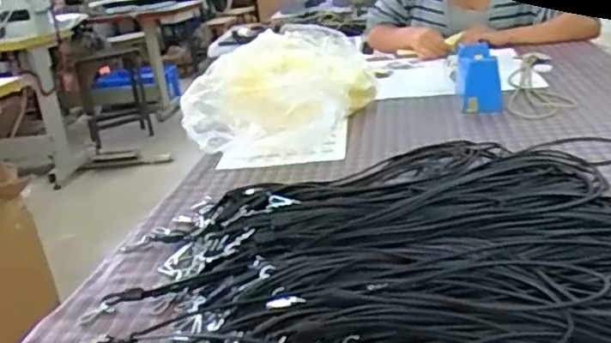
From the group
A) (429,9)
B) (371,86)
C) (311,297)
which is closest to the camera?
(311,297)

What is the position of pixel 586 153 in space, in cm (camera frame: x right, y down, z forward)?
(40.3, -2.6, 92.4)

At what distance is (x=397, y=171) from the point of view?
0.94m

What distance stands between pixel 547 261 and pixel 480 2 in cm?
132.5

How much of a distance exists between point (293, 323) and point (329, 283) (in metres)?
0.07

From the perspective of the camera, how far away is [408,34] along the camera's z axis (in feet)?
6.05

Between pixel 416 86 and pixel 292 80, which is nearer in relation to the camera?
pixel 292 80

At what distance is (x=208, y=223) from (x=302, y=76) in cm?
43.7

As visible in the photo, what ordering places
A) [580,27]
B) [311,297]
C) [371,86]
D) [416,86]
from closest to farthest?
[311,297]
[371,86]
[416,86]
[580,27]

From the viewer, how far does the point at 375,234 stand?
70.3 cm

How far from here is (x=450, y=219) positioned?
71.0 centimetres

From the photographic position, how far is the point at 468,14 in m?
1.77

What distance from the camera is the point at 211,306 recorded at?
62.2 centimetres

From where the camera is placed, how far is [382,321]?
0.53m

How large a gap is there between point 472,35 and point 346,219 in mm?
1172

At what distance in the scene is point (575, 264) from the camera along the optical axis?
59.1 cm

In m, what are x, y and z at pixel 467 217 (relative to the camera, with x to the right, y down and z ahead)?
(0.178, 0.050, 0.708)

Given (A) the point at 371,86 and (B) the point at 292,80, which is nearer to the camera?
(B) the point at 292,80

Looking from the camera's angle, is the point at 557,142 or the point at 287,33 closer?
the point at 557,142

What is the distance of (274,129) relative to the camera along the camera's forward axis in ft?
3.59

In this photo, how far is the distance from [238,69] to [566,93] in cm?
63.8

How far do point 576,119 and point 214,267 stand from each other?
703 millimetres

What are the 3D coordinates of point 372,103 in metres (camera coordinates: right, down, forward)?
(0.135, -0.139, 1.309)
